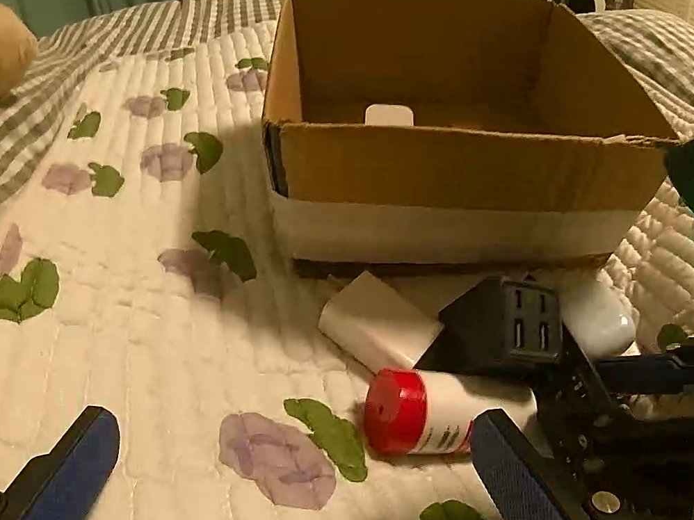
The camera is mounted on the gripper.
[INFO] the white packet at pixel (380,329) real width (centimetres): 5.3
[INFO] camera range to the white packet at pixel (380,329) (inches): 8.0
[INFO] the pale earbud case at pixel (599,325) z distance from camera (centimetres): 18.3
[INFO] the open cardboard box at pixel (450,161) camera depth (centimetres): 16.8
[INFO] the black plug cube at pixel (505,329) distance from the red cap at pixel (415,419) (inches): 2.1
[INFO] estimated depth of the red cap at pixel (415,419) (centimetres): 15.9
